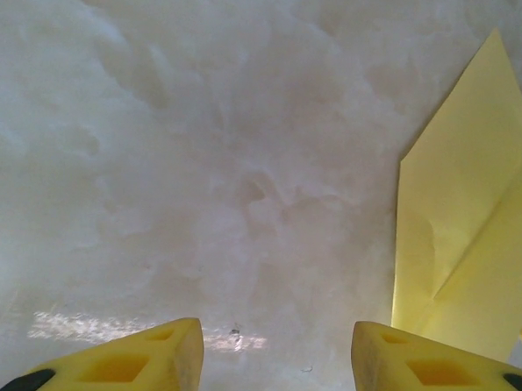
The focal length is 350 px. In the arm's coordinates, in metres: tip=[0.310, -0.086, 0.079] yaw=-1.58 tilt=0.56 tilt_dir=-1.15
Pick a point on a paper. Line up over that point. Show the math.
Paper: at (474, 235)
Going straight down, the gripper lands at: (202, 259)
Gap right in the picture: about 0.190 m
Gap up in the picture: about -0.015 m, after correcting for the viewing angle (in raw pixels, the point is above the landing spot)
Picture right, in the arm's axes = (cos(yaw), sin(yaw)) = (cos(-1.58), sin(-1.58)) = (-0.009, -1.000)
Picture up, in the arm's axes = (-sin(yaw), cos(yaw)) = (1.000, -0.009)
Move = gap right * picture right + gap up * picture up = 0.190 * (-0.009, -1.000) + (-0.015) * (1.000, -0.009) = (-0.017, -0.190) m
Goal = tip + move = (0.310, -0.086) + (-0.017, -0.190) = (0.293, -0.276) m
Length of the move = sqrt((-0.017)^2 + (-0.190)^2) = 0.191 m
Lined up before moving (within 0.02 m)? 0.191 >= 0.02, so no
